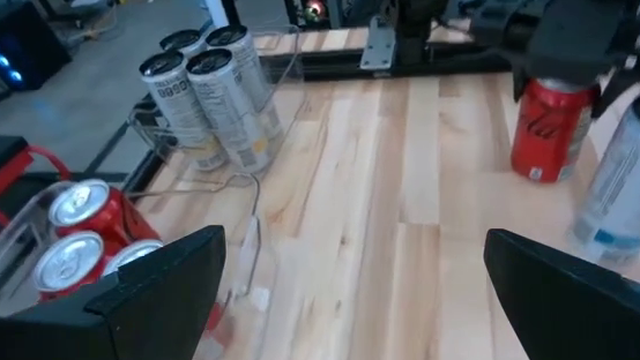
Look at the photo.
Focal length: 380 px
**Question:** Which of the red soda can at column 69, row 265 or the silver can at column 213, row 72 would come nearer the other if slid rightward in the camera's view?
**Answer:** the red soda can

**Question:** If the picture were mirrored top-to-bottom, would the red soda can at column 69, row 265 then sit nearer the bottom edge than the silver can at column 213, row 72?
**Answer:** no

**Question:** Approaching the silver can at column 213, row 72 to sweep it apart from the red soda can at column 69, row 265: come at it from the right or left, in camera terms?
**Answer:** left

